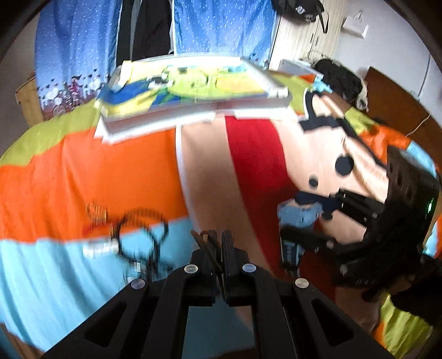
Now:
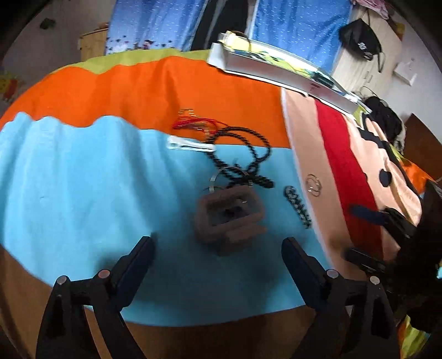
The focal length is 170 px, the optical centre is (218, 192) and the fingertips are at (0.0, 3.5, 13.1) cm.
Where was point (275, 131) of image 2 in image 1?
[171, 197]
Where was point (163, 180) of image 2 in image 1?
[92, 288]
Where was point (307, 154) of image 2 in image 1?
[213, 207]
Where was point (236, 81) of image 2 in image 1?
[124, 148]
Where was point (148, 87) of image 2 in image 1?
[55, 186]
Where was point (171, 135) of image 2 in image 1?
[85, 242]
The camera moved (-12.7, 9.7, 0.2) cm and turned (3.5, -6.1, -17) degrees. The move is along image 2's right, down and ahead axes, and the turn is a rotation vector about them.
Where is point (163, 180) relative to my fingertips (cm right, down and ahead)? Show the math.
Match in image 1: (92, 288)
Lens distortion: too large to triangulate
Depth ≈ 16.3 cm
Right of the camera ≈ -5.5 cm
Down from the camera ≈ -1.2 cm
From the fingertips = (right, down, depth) - fingertips = (-5.5, -1.2, 16.3) - (0.0, 3.5, 13.1) = (-5.5, -4.7, 3.2) cm
Would closing now pinch that exact spot? no
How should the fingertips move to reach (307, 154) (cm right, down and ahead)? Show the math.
Match in image 1: (213, 207)
Lens distortion: too large to triangulate
Depth ≈ 23.2 cm
Right of the camera ≈ 13.8 cm
Down from the camera ≈ -5.9 cm
From the fingertips = (right, down, depth) - fingertips = (13.8, -5.9, 23.2) - (0.0, 3.5, 13.1) = (13.8, -9.4, 10.1) cm
Would closing now pinch that exact spot? no
